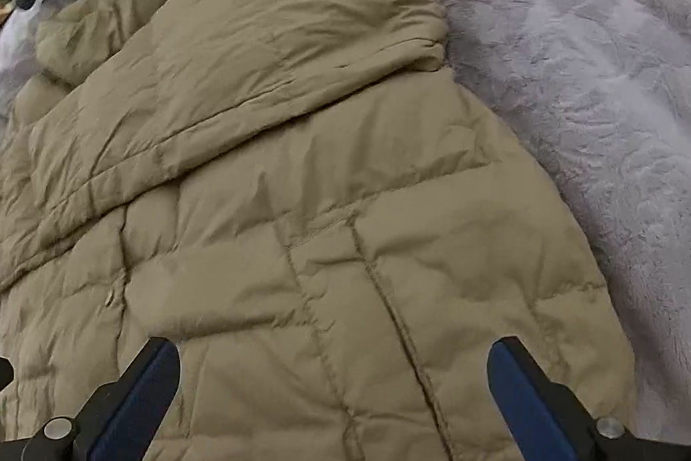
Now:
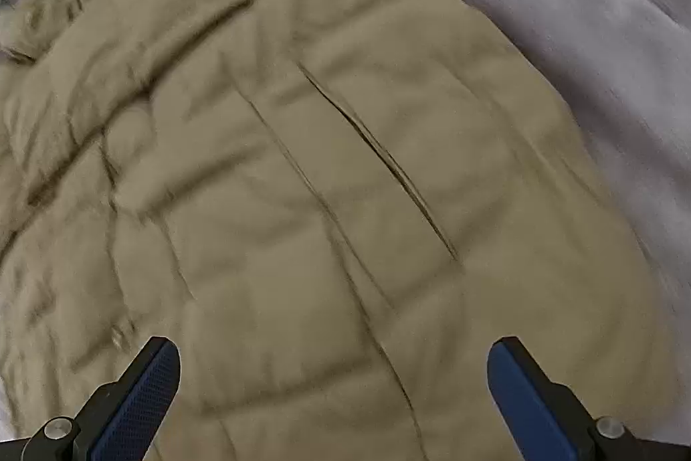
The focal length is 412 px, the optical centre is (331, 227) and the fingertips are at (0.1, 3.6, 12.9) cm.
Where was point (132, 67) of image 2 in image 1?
[161, 154]
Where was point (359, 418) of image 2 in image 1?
out of view
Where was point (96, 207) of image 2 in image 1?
[107, 291]
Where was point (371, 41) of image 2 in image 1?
[441, 228]
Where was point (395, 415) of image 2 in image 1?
out of view
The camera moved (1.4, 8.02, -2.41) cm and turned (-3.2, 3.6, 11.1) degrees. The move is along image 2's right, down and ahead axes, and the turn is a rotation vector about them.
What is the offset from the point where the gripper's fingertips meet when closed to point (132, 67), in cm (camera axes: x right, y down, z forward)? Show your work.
Match in image 1: (161, 154)
Lens distortion: too large to triangulate
Estimated depth ~ 26.3 cm
Right of the camera ~ -14.8 cm
Down from the camera ~ -11.9 cm
Offset = (right, down, depth) - fingertips = (-14.8, -11.9, 26.3) - (0.1, 3.6, 12.9) = (-14.9, -15.5, 13.4) cm
Between the fingers? no
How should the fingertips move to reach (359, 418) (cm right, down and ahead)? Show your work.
Match in image 1: out of view, so can't triangulate
Estimated depth ~ 17.2 cm
Right of the camera ~ 1.3 cm
Down from the camera ~ 8.7 cm
Offset = (right, down, depth) - fingertips = (1.3, 8.7, 17.2) - (0.1, 3.6, 12.9) = (1.2, 5.1, 4.3) cm
Between the fingers? no
